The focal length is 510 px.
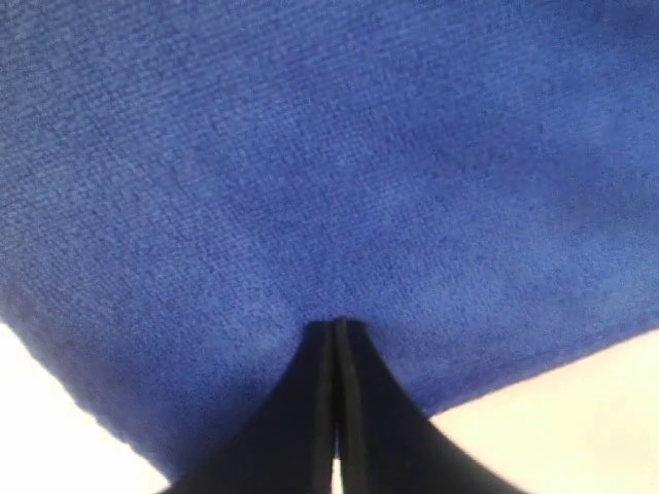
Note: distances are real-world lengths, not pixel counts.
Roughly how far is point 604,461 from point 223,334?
0.429 ft

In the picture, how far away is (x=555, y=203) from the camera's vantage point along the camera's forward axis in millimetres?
112

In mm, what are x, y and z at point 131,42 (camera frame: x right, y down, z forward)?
(-33, -30, 85)

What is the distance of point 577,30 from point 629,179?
3.6cm

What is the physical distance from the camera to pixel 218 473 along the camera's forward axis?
63 mm

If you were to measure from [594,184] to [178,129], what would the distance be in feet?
0.287

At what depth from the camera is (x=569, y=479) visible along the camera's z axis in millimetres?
161

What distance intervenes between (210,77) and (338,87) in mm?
23

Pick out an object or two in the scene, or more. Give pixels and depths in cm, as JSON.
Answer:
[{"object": "towel", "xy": [309, 155], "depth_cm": 9.8}]

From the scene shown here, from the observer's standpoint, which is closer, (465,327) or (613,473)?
(465,327)

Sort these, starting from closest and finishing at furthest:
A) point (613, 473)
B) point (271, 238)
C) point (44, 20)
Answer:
point (44, 20) < point (271, 238) < point (613, 473)

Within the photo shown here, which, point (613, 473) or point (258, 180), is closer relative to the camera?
point (258, 180)

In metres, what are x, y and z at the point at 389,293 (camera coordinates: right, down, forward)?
(0.014, 0.015, 0.113)

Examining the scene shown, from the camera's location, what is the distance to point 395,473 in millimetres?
62

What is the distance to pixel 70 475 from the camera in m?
0.140

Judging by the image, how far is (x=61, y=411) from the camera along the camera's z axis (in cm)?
13.0

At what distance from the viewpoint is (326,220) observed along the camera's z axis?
0.342 feet

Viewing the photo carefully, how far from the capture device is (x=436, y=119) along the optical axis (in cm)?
10.0
